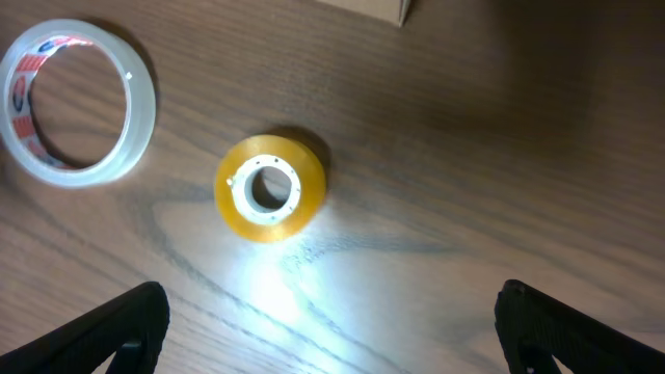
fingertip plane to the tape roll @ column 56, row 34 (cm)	12.9
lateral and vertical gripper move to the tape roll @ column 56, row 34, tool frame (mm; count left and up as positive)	[151, 70]
